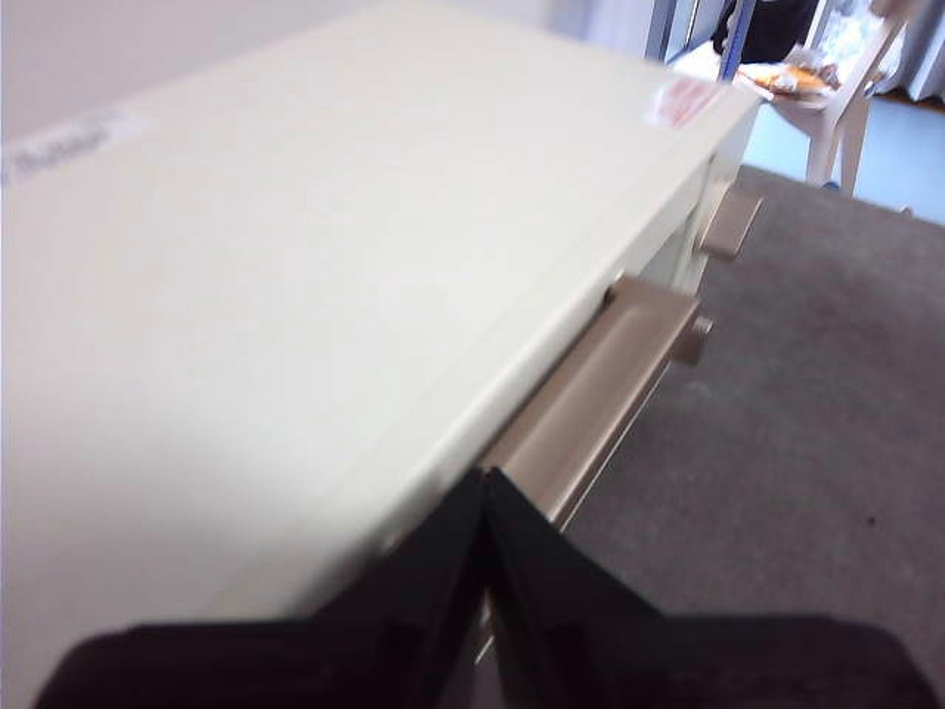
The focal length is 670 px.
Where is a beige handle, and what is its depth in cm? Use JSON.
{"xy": [594, 401], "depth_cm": 18.0}
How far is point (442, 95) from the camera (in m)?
0.28
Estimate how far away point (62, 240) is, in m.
0.20
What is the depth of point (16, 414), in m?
0.15
